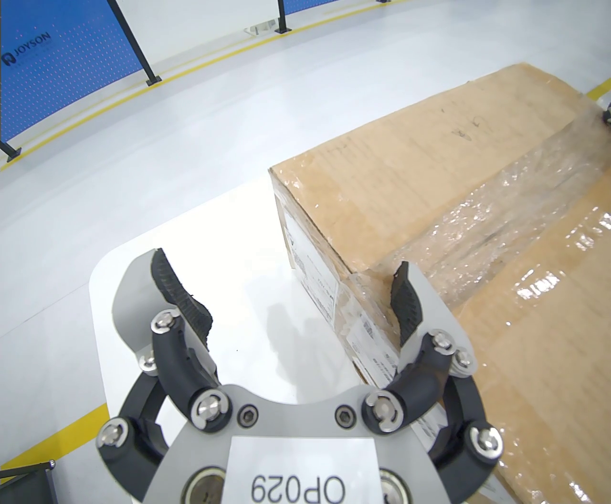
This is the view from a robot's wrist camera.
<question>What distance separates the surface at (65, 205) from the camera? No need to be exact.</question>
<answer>Along the camera's viewing axis, the surface at (65, 205) is 131 cm out.</answer>
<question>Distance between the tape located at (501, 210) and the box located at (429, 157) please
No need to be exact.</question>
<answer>The Euclidean distance from the tape located at (501, 210) to the box located at (429, 157) measures 6 cm.</answer>
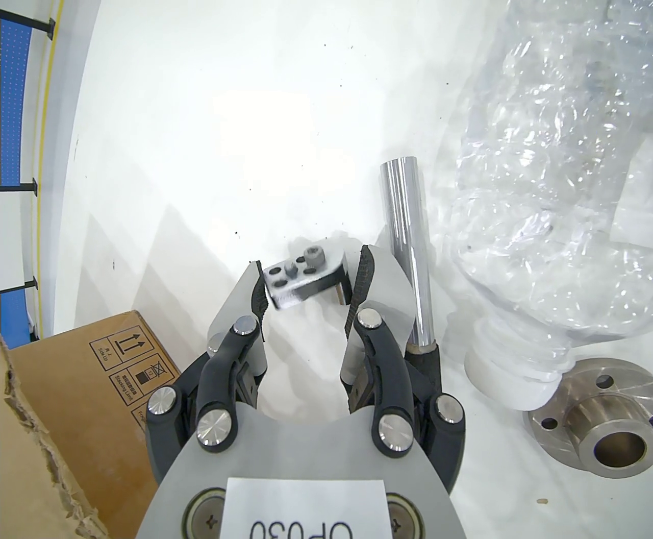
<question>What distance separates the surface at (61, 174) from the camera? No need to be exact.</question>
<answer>Along the camera's viewing axis, the surface at (61, 174) is 173 cm out.</answer>
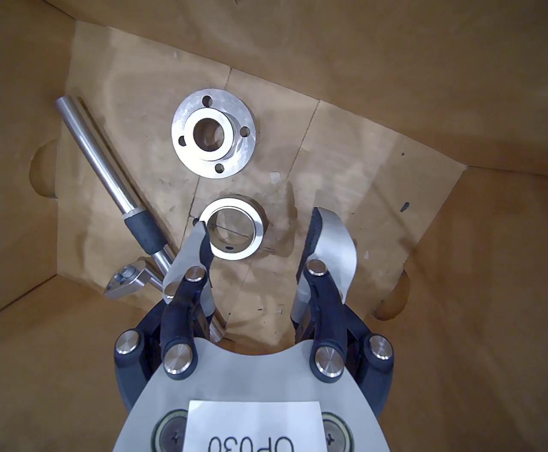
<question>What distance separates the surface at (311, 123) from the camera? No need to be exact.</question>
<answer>Along the camera's viewing axis, the surface at (311, 123) is 46 cm out.</answer>
